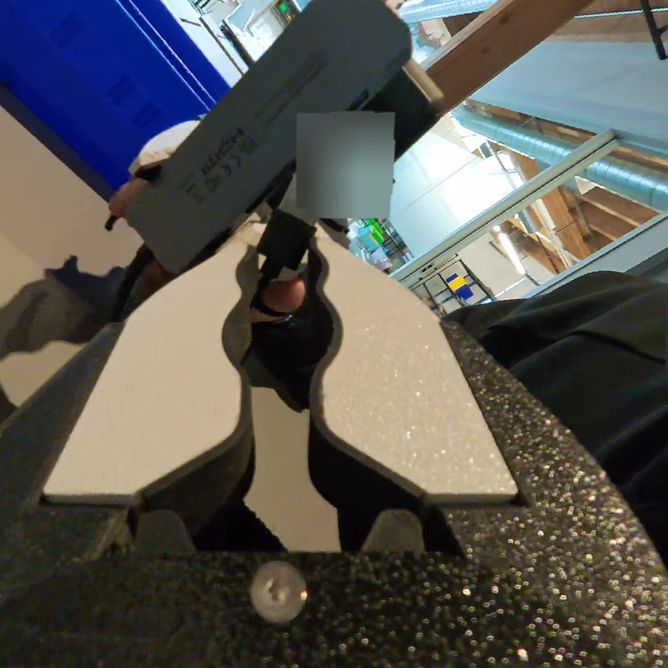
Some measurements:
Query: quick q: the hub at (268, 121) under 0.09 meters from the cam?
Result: No.
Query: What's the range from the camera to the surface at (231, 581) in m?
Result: 0.053
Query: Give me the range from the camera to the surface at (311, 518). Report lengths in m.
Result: 0.331
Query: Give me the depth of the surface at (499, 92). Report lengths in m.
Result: 4.218
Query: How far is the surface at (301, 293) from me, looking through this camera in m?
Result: 0.242
